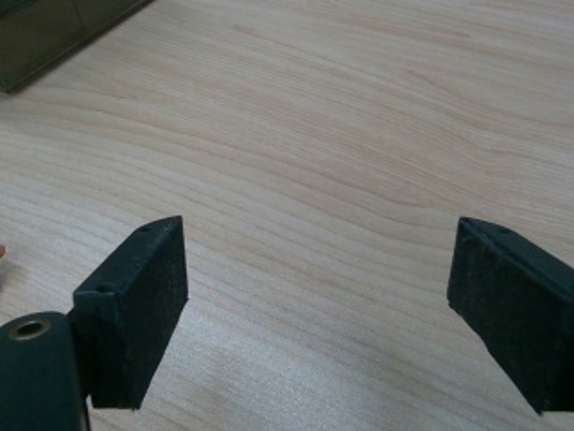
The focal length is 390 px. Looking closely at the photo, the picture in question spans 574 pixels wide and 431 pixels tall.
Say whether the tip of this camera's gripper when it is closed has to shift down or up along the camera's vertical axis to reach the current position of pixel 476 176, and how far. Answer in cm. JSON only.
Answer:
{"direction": "up", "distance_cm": 2.6}

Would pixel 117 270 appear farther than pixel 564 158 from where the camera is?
No

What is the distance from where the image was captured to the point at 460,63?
0.231 meters

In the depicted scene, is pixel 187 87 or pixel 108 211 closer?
pixel 108 211

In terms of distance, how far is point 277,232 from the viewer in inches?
6.15

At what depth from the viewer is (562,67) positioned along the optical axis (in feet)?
0.754

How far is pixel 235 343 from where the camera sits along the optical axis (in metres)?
0.129

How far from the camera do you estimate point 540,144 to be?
0.621ft

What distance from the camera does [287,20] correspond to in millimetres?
259

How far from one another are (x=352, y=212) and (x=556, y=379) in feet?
0.332

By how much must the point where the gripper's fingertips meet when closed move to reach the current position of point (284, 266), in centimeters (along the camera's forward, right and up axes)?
(3.4, -0.9, -1.1)

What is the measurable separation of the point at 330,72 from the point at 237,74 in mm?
53

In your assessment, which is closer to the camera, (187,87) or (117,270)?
(117,270)

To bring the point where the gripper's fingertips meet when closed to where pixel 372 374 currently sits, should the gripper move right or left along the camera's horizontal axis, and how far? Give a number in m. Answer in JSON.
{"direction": "right", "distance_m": 0.019}

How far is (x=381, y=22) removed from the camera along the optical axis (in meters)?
0.260

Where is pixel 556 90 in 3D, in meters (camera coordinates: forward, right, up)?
(0.216, 0.150, 0.069)

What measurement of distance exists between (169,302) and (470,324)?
2.72 inches

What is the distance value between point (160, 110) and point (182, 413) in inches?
5.77

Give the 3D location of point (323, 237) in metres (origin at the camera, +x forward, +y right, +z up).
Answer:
(0.155, 0.015, -0.009)

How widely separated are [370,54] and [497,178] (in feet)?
0.361

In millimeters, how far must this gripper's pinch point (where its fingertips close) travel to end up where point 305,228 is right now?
45

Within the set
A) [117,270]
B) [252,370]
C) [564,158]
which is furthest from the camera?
[564,158]

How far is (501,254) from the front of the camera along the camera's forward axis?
0.079 metres

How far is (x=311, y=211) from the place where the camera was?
0.163m

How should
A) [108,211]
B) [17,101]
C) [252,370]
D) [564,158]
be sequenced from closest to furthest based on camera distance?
[252,370] < [108,211] < [564,158] < [17,101]

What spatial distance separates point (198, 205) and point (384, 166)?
86 mm

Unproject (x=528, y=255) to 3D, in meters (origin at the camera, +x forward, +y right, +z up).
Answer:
(0.077, 0.048, -0.008)
